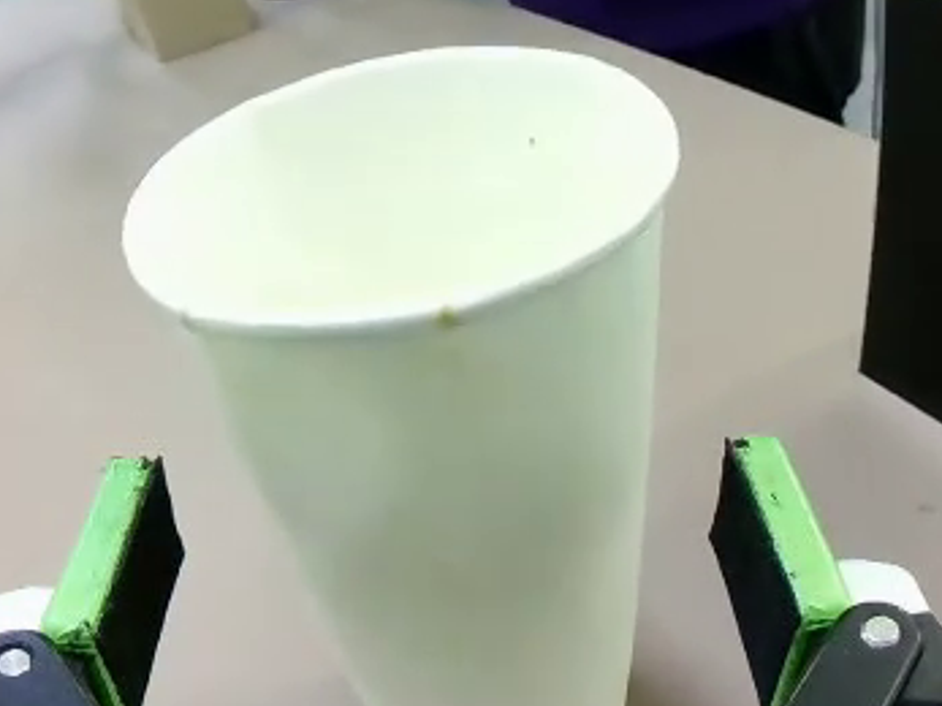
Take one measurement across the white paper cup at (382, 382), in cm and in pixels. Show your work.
True span ≈ 12.3 cm
Edge pixels: (355, 681), (413, 54)
Span in the image = √((413 − 355)² + (681 − 54)²) = 630 px
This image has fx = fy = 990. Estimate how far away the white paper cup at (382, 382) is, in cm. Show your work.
Distance from the camera = focal length × true span / span in the image = 990 × 12.3 / 630 = 19.3 cm
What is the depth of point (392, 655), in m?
0.165
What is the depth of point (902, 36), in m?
0.252
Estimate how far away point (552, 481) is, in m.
0.139
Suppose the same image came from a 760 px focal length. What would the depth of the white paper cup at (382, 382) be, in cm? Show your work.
Distance from the camera = focal length × true span / span in the image = 760 × 12.3 / 630 = 14.8 cm
